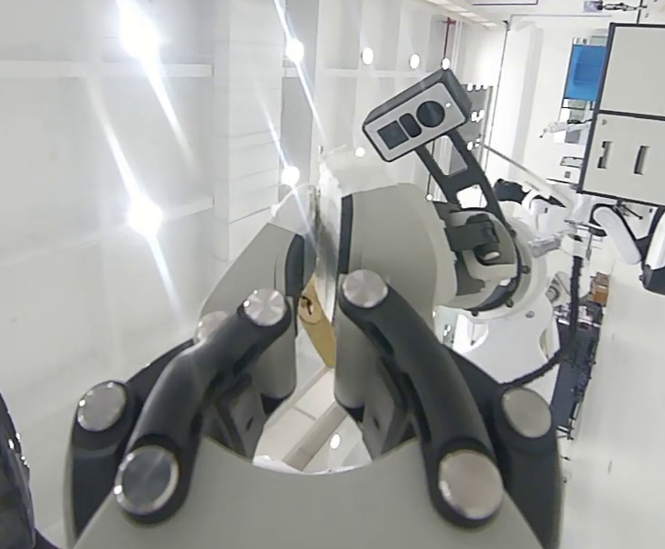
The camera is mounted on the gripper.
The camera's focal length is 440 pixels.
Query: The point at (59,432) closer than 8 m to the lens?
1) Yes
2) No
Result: 1) Yes
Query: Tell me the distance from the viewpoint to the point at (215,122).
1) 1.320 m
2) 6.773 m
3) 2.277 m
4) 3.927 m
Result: 4) 3.927 m
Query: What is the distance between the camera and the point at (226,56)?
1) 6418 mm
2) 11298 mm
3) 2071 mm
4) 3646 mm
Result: 4) 3646 mm
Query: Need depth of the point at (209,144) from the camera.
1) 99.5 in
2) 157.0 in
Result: 2) 157.0 in
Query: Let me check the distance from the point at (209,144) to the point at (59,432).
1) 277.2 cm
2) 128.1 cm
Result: 1) 277.2 cm
